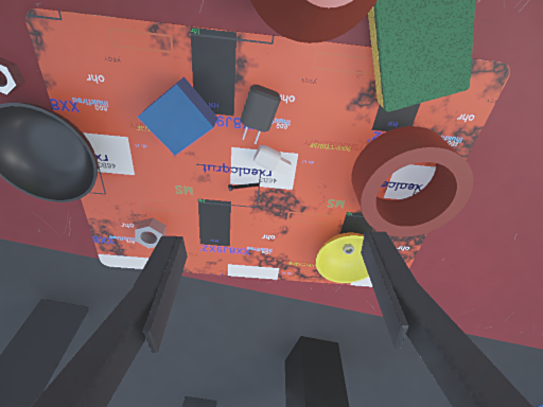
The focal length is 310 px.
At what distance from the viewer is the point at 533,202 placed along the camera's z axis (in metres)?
0.369

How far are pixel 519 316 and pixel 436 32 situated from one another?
482mm

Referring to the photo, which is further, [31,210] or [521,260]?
[521,260]

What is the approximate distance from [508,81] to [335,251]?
253mm

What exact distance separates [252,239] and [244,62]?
8.37 inches

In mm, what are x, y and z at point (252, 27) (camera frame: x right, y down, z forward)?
(-16, -149, 266)

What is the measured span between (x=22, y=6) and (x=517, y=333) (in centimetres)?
77.0

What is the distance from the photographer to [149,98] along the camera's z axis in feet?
0.985

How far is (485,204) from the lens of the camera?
37.0cm

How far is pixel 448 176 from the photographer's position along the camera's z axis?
1.029 feet

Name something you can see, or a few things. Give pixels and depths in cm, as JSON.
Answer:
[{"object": "block", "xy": [178, 117], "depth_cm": 28.4}, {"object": "sponge", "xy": [421, 50], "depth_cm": 24.8}, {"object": "bowl", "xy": [340, 261], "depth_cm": 42.0}, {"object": "plug", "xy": [260, 109], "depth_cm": 28.3}, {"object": "bolt", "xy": [243, 186], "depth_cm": 35.1}]

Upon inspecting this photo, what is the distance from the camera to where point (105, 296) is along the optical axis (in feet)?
5.183

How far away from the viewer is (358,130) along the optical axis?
1.040ft

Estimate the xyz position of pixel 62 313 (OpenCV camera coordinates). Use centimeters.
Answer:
(-104.5, 54.8, 156.6)

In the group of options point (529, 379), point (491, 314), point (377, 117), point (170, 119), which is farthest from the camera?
point (529, 379)

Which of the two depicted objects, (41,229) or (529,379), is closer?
(41,229)

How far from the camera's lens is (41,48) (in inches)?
10.85

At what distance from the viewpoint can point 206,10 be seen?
10.19 inches
